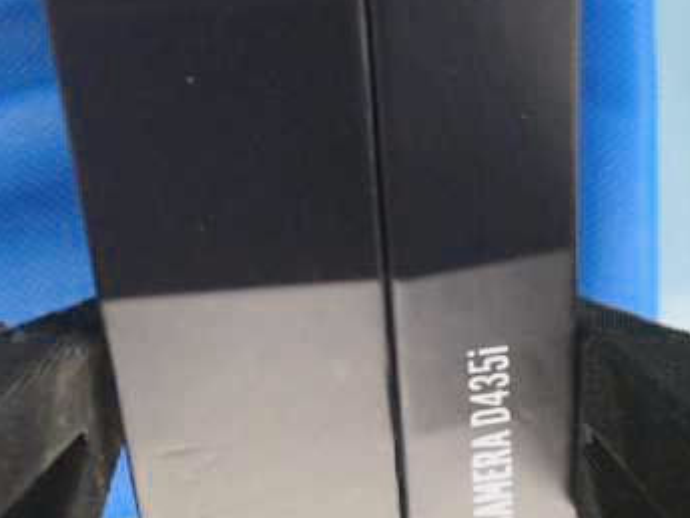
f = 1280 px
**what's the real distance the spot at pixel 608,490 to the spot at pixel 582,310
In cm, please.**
~2.1 cm

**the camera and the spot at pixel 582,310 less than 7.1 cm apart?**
no

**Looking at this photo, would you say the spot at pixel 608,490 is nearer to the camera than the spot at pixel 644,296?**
yes

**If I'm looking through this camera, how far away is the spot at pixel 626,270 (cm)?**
~24.1 cm

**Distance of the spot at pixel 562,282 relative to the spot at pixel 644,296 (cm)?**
~11.2 cm

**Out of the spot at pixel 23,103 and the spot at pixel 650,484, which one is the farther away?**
the spot at pixel 23,103

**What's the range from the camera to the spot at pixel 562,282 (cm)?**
~13.8 cm

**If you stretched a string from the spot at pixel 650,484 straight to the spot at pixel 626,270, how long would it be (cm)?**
~11.5 cm

